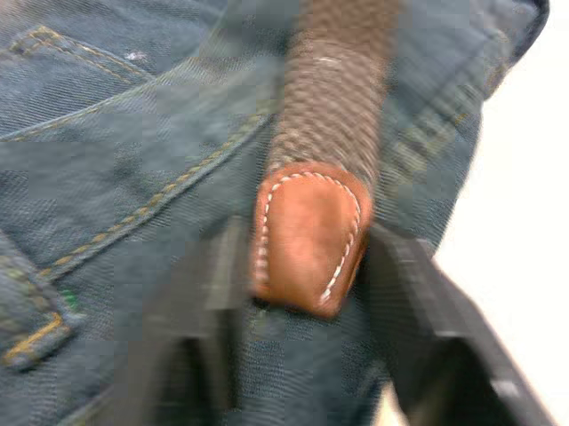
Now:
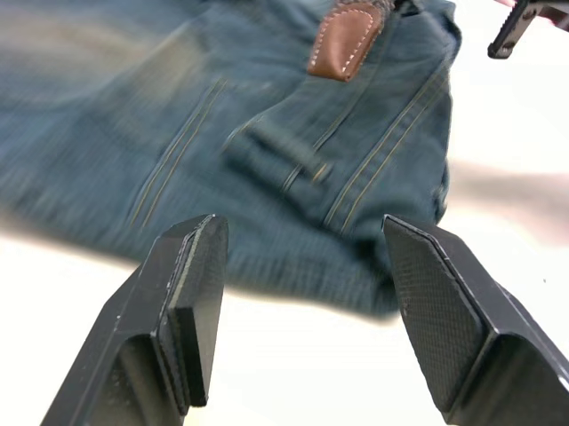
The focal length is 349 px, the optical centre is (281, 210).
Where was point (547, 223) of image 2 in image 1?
out of view
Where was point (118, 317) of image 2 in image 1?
on the gripper
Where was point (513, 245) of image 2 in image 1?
out of view
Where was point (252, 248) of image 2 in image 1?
hidden
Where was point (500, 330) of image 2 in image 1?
on the gripper
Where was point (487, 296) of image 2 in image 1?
on the gripper
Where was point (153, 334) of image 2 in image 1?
on the gripper
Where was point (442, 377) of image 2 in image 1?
on the gripper
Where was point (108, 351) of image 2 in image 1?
on the gripper
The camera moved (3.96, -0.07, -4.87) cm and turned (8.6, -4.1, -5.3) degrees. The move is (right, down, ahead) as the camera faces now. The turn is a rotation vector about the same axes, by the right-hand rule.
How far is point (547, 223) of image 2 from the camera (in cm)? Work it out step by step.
Match in image 1: out of view, so can't triangulate
Estimated depth ≈ 22.4 cm
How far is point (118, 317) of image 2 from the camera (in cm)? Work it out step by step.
Match in image 1: it moves with the camera, so can't triangulate
Estimated depth ≈ 5.8 cm
